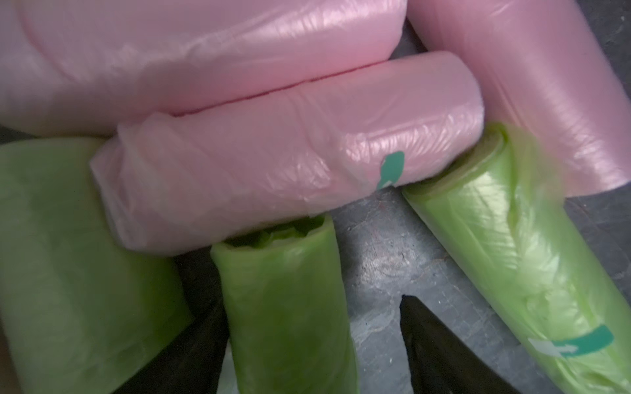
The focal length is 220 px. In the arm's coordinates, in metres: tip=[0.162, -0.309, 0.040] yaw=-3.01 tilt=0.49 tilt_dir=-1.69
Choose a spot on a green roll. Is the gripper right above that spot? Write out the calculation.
Green roll: pixel (283, 307)
Spot straight below the gripper: (315, 313)
Offset right in the image ≈ -0.012 m
Offset up in the image ≈ 0.013 m
Image right, in the arm's axes = (cos(yaw), sin(yaw)) = (cos(-3.01), sin(-3.01)) = (-0.991, -0.131)
Image up, in the arm's axes = (-sin(yaw), cos(yaw)) = (0.131, -0.991)
Move = offset right × image right + offset up × image up = -0.012 × (-0.991, -0.131) + 0.013 × (0.131, -0.991) = (0.014, -0.011) m
Target = tip + move = (0.162, -0.309) + (0.014, -0.011) = (0.176, -0.320) m
Distance to move = √(0.014² + (-0.011)²) = 0.018 m
Lined up (within 0.02 m)? 0.018 < 0.02, so yes
